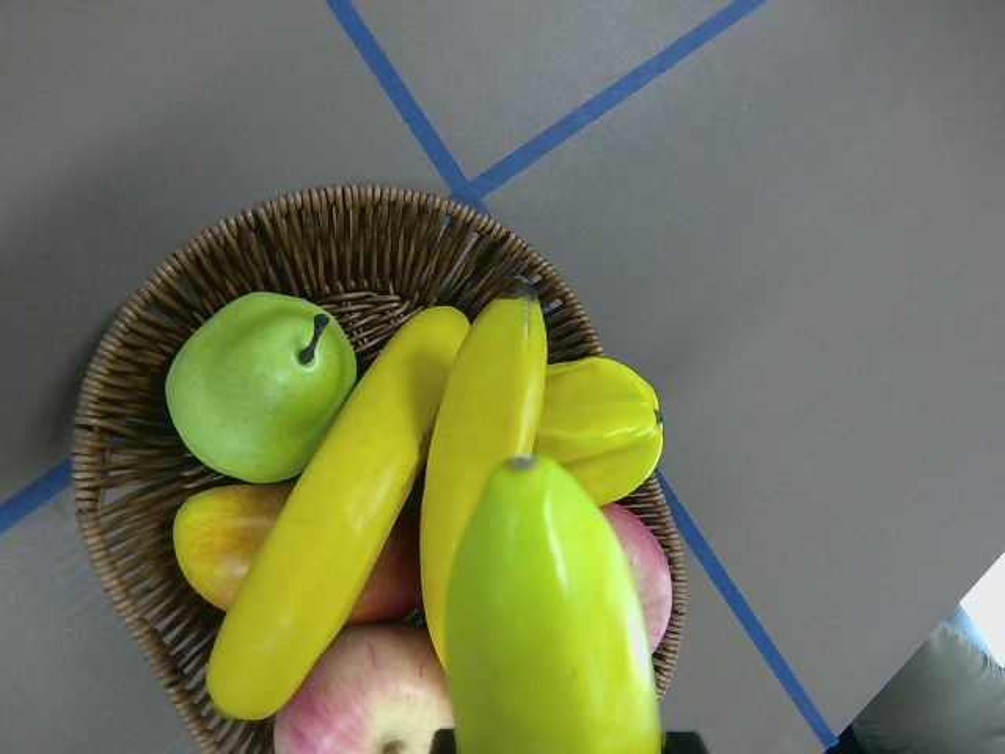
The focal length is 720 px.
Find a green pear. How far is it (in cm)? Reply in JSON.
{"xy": [259, 380], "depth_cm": 25.3}
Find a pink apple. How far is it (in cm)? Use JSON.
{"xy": [644, 550], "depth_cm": 32.0}
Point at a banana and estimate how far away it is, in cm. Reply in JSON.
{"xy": [330, 533], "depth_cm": 25.1}
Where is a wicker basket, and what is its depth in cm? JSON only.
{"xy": [374, 252], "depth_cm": 32.7}
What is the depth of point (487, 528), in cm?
11.7
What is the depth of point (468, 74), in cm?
36.0
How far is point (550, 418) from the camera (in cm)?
29.4
